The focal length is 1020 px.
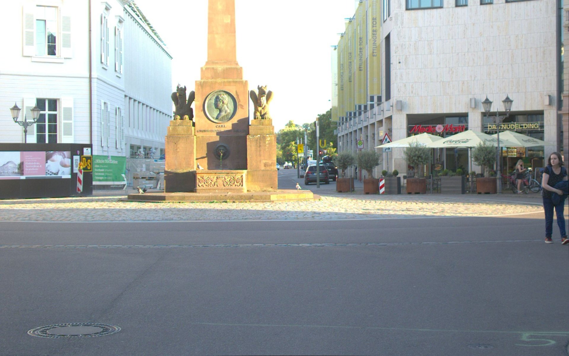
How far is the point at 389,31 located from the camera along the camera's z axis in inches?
2550

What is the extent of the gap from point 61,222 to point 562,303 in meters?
15.1

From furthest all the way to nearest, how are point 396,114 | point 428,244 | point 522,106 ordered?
point 396,114, point 522,106, point 428,244

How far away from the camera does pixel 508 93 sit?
56695 millimetres

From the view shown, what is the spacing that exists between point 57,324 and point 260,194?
21.8m

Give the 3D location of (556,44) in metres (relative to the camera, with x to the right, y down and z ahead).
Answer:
(14.87, -7.01, 55.02)

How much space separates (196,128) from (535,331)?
24337 mm

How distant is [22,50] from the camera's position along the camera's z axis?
56.9m

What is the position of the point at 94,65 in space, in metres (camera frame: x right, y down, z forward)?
(-10.94, -6.29, 59.10)

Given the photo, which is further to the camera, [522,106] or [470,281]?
[522,106]

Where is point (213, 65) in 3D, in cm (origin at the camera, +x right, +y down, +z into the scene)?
(-227, -354, 3325)

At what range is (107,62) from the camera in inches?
2354

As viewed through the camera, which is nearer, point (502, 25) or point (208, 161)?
point (208, 161)

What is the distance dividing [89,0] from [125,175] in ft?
40.3

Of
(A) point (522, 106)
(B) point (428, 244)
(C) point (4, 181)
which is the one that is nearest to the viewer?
(B) point (428, 244)

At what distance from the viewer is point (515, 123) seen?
56649 mm

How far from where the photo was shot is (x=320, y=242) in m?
18.3

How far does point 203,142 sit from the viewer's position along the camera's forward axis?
32649mm

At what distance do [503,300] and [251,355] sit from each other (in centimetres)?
422

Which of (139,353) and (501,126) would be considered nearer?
(139,353)

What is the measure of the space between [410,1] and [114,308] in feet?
168

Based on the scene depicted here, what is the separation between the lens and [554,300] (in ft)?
36.3

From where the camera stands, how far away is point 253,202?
3023 cm
